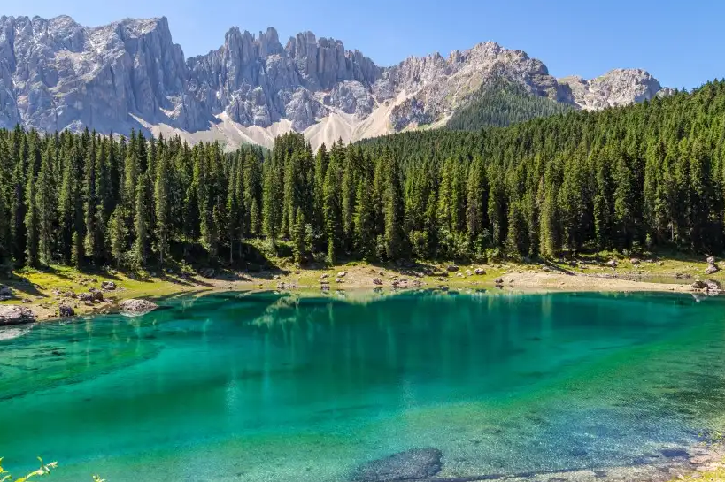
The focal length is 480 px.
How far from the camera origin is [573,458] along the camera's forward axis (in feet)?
83.9

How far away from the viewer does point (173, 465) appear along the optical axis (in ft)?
81.6

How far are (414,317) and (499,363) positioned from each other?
86.3 ft

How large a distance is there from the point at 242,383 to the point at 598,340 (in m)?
40.5

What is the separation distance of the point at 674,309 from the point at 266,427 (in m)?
70.3

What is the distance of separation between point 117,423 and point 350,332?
34.5 meters

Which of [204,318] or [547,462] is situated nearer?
[547,462]

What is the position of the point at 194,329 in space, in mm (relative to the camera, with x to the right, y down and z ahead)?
(-22786, 12062, 64129)

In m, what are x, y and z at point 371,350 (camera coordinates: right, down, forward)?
(0.90, 12.00, 52.41)

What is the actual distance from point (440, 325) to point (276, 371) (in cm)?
2904

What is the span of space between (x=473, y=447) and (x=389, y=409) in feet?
26.2

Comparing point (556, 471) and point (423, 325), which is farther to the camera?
point (423, 325)

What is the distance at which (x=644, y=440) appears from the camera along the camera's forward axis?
2793 cm

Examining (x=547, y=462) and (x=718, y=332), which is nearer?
(x=547, y=462)

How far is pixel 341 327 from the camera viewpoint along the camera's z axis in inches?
2584

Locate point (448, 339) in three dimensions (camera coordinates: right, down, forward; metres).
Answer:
(10.17, 11.82, 58.04)

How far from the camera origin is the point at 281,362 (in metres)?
47.9

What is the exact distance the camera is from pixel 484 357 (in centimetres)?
4920

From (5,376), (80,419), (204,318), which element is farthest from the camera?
(204,318)

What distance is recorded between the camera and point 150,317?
239ft

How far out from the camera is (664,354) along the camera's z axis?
49.5 m

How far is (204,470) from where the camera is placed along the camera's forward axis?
24.3m

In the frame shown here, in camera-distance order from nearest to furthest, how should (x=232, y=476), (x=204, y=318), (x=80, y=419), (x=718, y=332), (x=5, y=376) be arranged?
(x=232, y=476), (x=80, y=419), (x=5, y=376), (x=718, y=332), (x=204, y=318)
